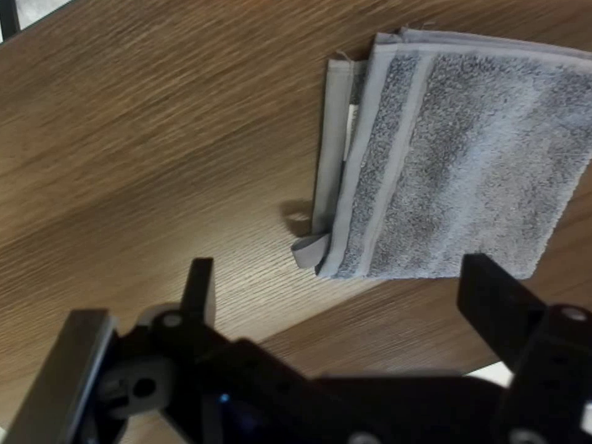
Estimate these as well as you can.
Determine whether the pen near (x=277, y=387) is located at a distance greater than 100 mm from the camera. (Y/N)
I can't spot any pen.
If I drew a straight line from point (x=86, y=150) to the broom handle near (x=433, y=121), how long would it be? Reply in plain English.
The camera can't see the broom handle from here.
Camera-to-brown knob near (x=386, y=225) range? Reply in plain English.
This image doesn't seem to have a brown knob in it.
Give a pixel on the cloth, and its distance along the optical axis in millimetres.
(x=466, y=166), 314 mm
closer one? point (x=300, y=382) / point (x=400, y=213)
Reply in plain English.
That's point (x=300, y=382).
